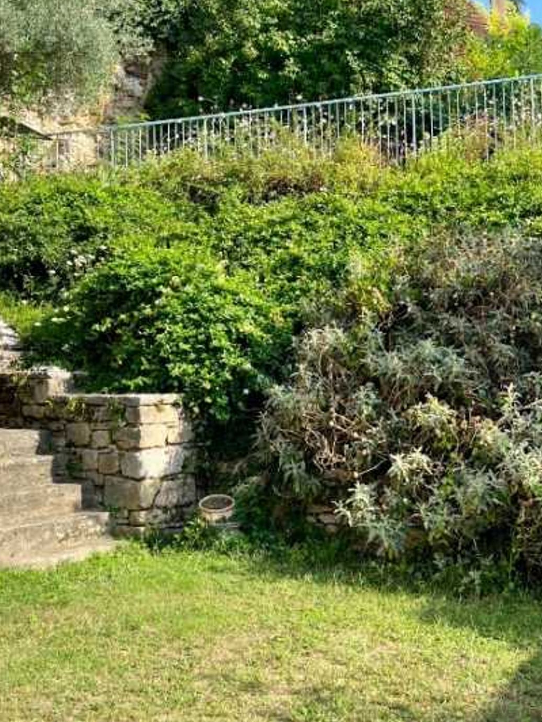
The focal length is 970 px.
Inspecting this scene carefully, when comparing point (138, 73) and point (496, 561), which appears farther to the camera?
point (138, 73)

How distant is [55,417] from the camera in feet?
24.4

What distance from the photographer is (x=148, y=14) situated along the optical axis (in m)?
17.1

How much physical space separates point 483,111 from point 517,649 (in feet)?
25.6

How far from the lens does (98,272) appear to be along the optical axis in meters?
7.93

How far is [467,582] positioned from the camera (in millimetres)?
5478

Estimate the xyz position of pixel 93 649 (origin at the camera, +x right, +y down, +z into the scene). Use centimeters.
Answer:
(-84, 135, 476)

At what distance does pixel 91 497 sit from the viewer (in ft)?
23.2

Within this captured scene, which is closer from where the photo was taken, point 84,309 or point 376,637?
point 376,637

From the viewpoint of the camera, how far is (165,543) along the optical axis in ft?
22.1

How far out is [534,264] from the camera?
6.94 m

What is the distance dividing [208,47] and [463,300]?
1134 cm

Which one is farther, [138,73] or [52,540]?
[138,73]

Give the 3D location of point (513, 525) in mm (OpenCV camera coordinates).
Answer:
(1356, 911, 5507)

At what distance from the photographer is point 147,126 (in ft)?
44.5

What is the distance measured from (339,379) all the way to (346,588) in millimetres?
1540

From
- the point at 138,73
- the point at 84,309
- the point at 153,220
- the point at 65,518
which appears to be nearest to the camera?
the point at 65,518

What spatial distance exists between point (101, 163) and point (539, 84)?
626 centimetres

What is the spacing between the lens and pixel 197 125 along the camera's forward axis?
46.1ft

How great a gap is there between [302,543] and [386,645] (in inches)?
66.9

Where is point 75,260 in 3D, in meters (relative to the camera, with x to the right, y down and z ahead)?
(-1.93, -1.00, 9.59)

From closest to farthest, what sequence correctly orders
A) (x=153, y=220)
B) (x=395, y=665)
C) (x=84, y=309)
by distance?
1. (x=395, y=665)
2. (x=84, y=309)
3. (x=153, y=220)

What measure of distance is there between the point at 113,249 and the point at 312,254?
1858 mm
